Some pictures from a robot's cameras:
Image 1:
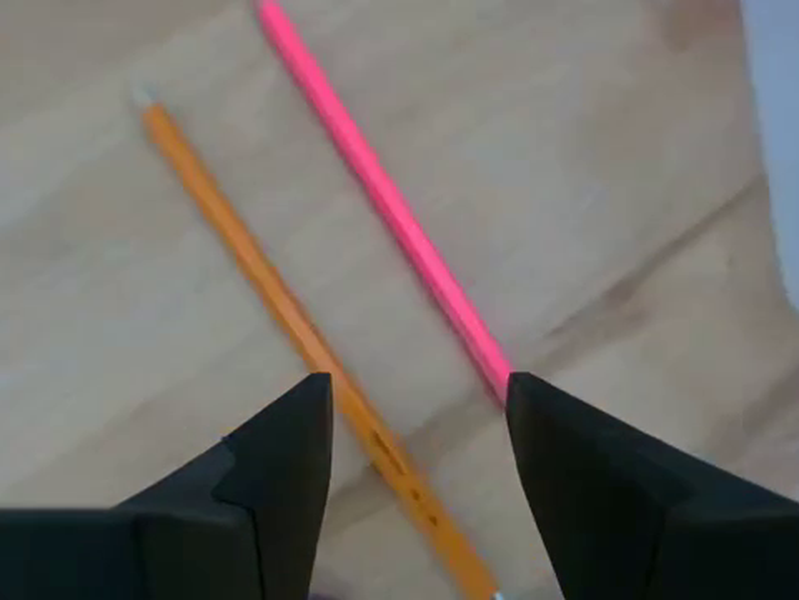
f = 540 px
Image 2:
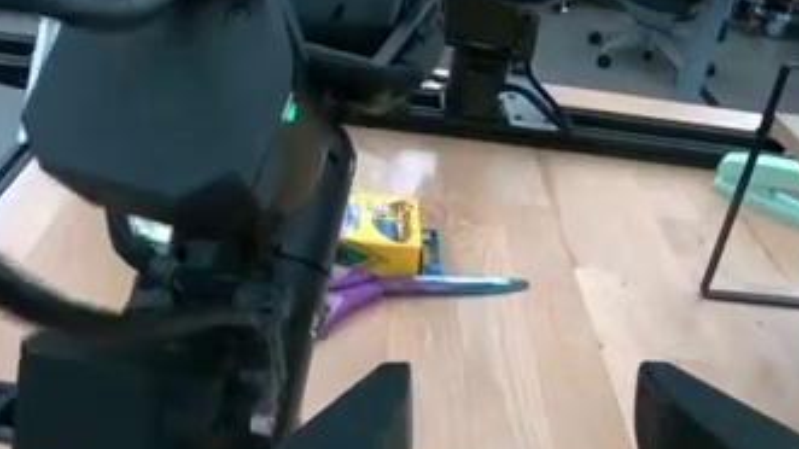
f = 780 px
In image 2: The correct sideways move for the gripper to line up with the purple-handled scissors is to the left.
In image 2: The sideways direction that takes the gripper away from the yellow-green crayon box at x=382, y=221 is right.
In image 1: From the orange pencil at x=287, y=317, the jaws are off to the right as seen in the photo.
